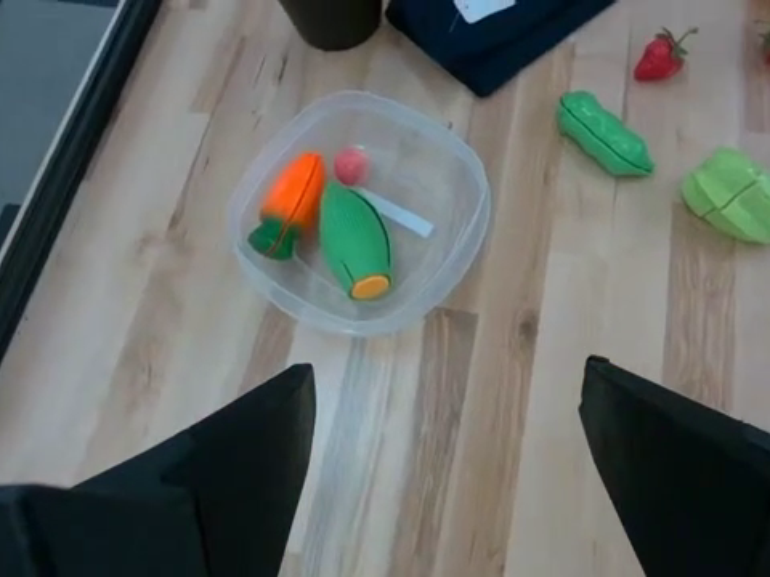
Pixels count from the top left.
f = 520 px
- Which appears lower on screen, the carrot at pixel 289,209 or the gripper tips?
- the gripper tips
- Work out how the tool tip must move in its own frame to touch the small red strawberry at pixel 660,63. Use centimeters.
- 20.2 cm to the right; 8.9 cm up; 36.1 cm forward
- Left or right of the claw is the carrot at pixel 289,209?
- left
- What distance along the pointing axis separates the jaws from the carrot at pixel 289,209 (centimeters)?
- ~28.2 cm
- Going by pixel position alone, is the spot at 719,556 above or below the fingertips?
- below
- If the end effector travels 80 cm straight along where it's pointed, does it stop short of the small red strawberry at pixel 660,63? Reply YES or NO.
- NO
